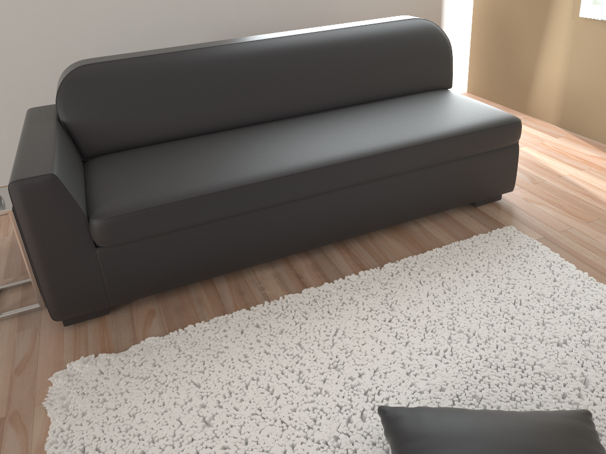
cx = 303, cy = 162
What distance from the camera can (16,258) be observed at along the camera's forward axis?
97.9 inches

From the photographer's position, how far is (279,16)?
3.53m

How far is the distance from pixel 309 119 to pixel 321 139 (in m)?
0.28

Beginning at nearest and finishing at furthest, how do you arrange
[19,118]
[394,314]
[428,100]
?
[394,314], [428,100], [19,118]

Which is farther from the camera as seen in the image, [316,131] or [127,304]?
[316,131]

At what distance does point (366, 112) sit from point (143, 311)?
1397 millimetres

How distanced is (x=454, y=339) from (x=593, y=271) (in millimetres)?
767

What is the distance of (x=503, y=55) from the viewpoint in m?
3.91

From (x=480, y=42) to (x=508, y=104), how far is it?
1.82 feet

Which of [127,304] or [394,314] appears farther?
[127,304]

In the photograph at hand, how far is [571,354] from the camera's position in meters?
1.70

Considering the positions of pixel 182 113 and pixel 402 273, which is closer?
pixel 402 273

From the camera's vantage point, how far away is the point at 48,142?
2.04 m

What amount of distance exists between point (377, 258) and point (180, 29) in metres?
1.97

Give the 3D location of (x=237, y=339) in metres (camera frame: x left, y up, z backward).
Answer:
(0.23, -0.63, -1.85)

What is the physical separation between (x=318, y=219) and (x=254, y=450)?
3.26 feet

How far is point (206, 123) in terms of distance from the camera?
8.14ft

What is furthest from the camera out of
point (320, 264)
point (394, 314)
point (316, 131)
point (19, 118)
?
point (19, 118)

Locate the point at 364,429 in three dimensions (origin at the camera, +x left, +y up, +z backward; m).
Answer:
(-0.18, -0.77, -1.50)

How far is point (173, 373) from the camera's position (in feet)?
5.68

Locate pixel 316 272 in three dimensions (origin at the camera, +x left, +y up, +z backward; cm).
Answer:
(-6, -47, -224)

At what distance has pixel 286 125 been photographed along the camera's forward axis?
255cm

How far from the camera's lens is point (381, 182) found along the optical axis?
232 centimetres
